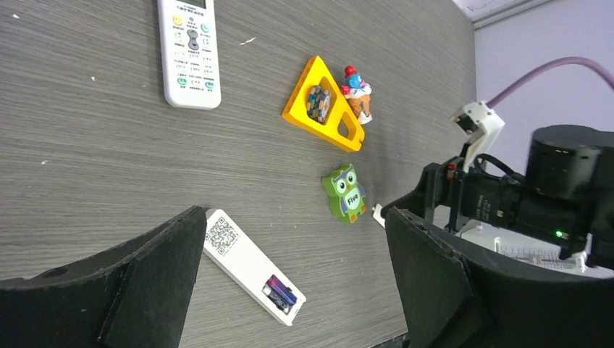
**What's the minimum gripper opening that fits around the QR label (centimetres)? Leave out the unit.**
2.6

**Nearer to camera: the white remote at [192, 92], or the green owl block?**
white remote

